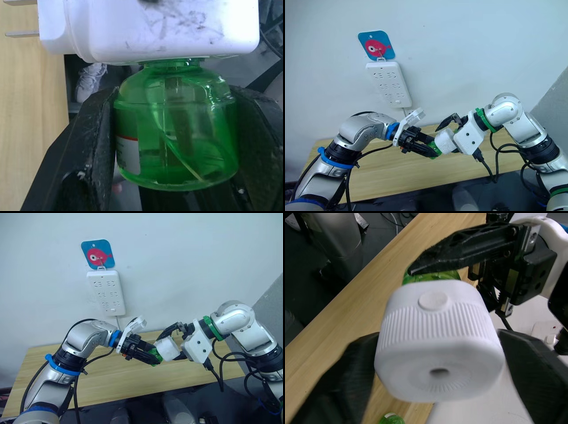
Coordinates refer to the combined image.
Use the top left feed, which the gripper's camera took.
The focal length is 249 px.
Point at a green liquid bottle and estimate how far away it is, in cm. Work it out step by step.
Pixel: (173, 124)
Endpoints: (115, 127), (236, 122)
Span in the image = √((236 - 115)² + (127 - 122)²) = 121 px
Actual span ≈ 3.9 cm
Distance from the camera = focal length × actual span / span in the image = 249 × 3.9 / 121 = 8.0 cm
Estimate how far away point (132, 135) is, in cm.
7.7
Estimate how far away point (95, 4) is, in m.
0.073
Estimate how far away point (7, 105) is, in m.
0.284
